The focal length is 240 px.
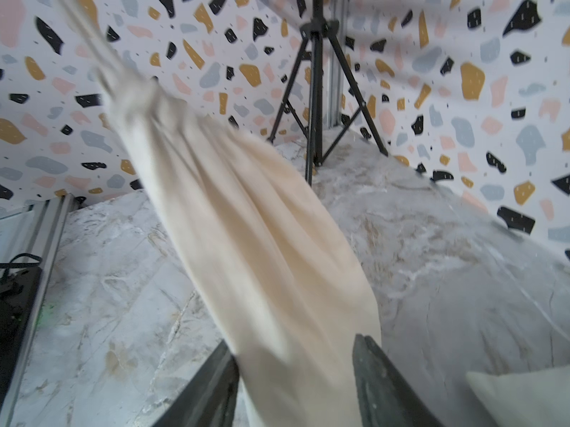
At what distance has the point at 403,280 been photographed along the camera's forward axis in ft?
1.137

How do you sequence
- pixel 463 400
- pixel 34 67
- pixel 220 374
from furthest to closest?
pixel 34 67
pixel 463 400
pixel 220 374

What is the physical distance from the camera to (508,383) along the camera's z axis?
0.225 meters

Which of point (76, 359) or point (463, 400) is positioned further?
point (76, 359)

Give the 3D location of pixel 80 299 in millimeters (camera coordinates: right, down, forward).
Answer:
(-310, 122, 384)

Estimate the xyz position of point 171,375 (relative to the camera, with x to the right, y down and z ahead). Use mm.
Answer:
(-135, 181, 297)

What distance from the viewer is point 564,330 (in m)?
0.277

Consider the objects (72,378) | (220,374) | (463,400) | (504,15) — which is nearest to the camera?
(220,374)

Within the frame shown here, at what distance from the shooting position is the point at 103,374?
0.307m

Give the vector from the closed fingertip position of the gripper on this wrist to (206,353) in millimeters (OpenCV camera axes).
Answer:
(-104, 115, 214)

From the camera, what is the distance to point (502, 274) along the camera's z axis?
33.5 cm

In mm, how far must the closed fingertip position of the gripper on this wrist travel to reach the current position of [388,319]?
265

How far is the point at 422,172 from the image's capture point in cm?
53.6

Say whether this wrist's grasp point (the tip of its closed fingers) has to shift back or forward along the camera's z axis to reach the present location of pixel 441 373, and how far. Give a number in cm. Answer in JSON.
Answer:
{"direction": "forward", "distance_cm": 16.8}

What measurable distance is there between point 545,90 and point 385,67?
0.304 metres

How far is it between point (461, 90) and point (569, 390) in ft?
1.375

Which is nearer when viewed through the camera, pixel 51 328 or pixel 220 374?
pixel 220 374

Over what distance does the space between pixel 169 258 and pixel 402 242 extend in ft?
1.304

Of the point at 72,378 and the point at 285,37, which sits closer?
the point at 72,378

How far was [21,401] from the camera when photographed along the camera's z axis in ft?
0.972

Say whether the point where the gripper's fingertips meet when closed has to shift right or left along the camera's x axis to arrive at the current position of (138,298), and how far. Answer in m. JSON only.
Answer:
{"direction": "left", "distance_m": 0.226}

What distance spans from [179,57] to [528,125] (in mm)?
661

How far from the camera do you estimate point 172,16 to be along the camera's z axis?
49.6cm

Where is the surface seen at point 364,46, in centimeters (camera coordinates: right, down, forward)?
(19.6, -38.4, 57.6)

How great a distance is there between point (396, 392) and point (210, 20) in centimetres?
65.8

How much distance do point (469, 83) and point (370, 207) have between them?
261 millimetres

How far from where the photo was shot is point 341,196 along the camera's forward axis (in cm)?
49.2
